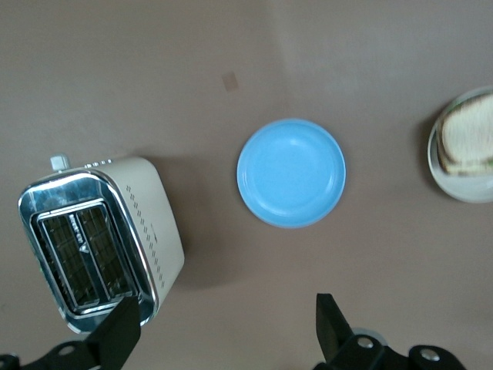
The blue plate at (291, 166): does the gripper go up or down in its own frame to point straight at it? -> up
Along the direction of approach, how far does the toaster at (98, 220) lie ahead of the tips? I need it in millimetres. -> 256 millimetres
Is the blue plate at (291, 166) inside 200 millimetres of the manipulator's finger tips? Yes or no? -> no
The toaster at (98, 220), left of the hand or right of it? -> left
